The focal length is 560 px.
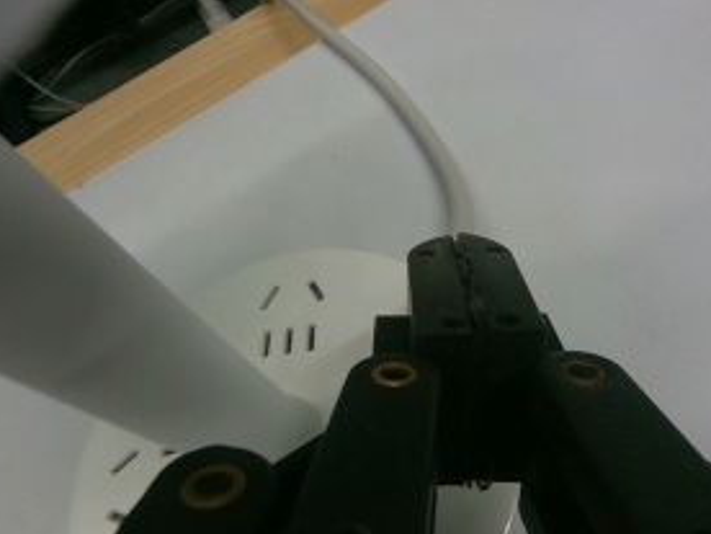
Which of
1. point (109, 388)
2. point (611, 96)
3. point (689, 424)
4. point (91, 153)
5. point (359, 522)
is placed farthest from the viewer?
point (91, 153)

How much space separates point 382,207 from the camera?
0.204 m

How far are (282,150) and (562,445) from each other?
0.195 meters

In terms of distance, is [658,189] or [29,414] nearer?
[658,189]

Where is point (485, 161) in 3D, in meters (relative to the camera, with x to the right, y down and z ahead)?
(0.048, -0.038, 0.201)

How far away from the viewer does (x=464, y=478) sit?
0.265 feet

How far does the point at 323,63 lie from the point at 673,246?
6.79 inches

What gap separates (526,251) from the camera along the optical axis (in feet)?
0.577

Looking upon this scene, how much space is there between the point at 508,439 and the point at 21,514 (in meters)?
0.176

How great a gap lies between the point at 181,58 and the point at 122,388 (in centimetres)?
29.4

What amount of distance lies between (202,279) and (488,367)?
157 millimetres

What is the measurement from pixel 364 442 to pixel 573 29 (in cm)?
21.8

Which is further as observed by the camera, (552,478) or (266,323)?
(266,323)

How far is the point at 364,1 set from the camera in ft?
0.935

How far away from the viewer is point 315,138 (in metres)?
0.236

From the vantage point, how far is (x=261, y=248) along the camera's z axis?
212mm

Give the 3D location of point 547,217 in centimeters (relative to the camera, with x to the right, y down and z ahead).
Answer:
(6.3, -1.6, 18.0)

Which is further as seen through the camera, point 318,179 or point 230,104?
point 230,104

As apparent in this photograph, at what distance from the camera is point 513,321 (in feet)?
0.260

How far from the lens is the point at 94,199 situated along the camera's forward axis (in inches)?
10.25

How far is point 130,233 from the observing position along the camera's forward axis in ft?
0.789

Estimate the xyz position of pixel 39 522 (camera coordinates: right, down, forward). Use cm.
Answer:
(-9.9, 8.0, 18.4)

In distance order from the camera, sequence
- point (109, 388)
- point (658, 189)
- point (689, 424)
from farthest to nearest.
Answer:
point (658, 189) → point (689, 424) → point (109, 388)
